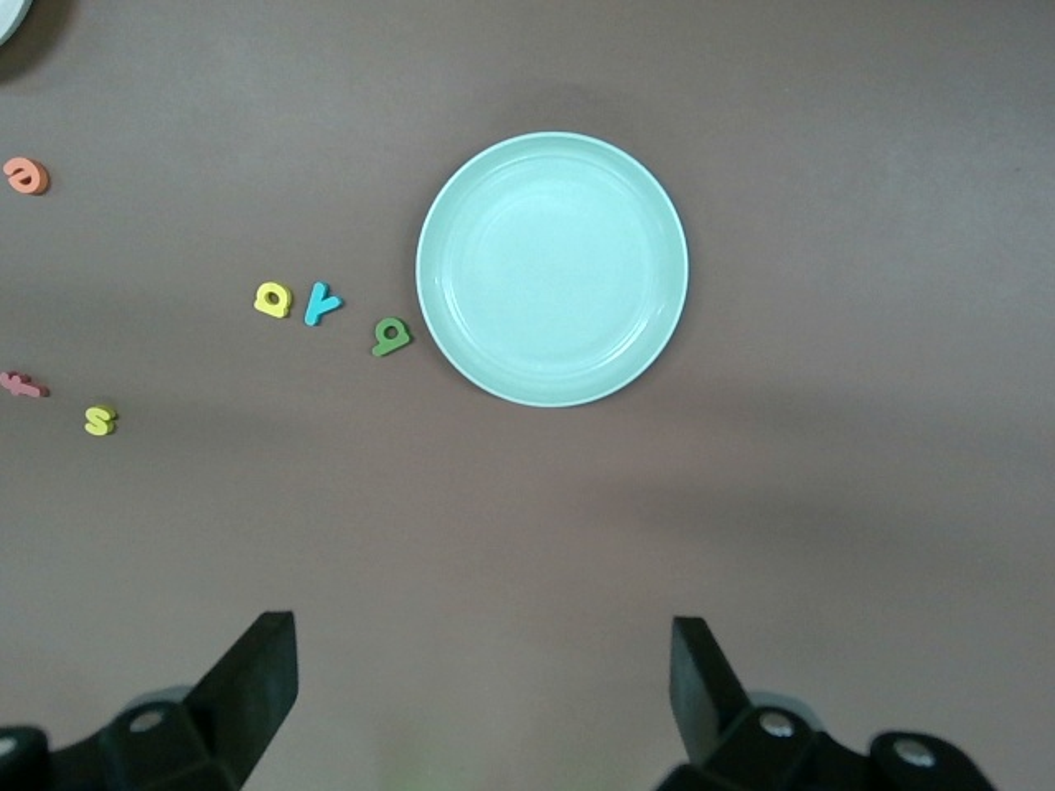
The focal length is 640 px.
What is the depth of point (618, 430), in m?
0.521
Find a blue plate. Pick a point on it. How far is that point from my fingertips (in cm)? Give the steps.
Where the fingertips would meet: at (489, 630), depth ~ 16.4 cm
Blue plate: at (554, 254), depth ~ 48.1 cm
Forward = object depth - fingertip depth = 48.1 - 16.4 = 31.7 cm
Right of the fingertips ~ 2.8 cm
Down from the fingertips ~ -16.8 cm
Distance = sqrt(forward**2 + right**2 + down**2) = sqrt(31.7**2 + 2.8**2 + (-16.8)**2) = 36.0 cm
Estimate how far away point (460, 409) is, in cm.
52.1
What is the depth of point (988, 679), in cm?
56.8
